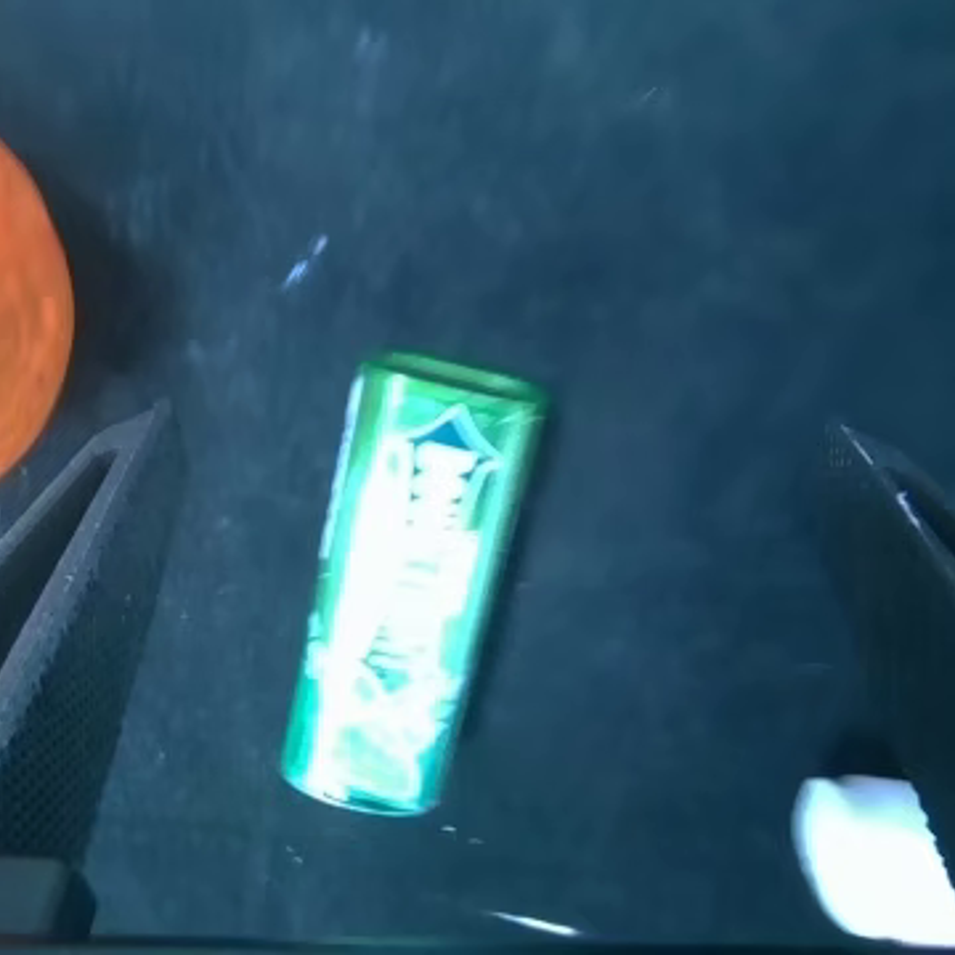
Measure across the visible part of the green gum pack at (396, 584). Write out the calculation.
True span ≈ 3.1 cm
Edges: (319, 567), (494, 607)
Span in the image = sqrt((494 - 319)^2 + (607 - 567)^2) = 180 px
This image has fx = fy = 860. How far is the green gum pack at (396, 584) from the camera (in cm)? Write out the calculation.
Depth = focal length * true span / span in the image = 860 * 3.1 / 180 = 14.8 cm
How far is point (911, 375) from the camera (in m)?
0.141
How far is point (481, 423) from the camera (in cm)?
13.4
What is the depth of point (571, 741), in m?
0.168
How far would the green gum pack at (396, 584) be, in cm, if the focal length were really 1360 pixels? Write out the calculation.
Depth = focal length * true span / span in the image = 1360 * 3.1 / 180 = 23.4 cm
